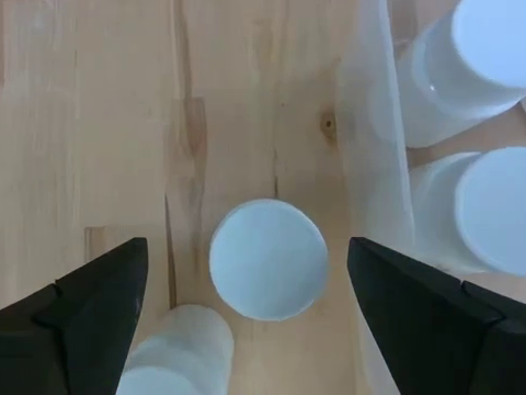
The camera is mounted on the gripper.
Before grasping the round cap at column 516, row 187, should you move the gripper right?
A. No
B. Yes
B
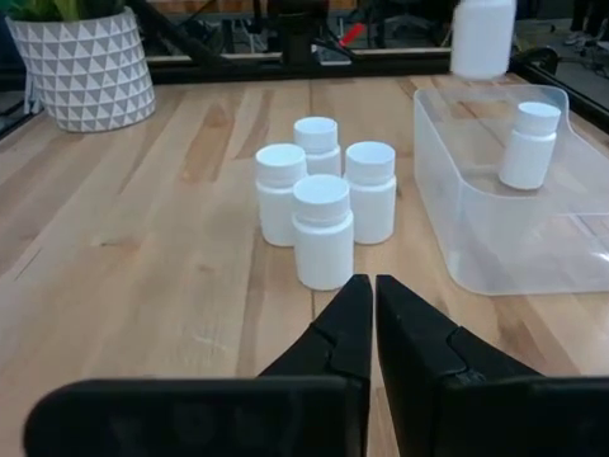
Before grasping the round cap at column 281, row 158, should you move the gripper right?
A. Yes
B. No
B
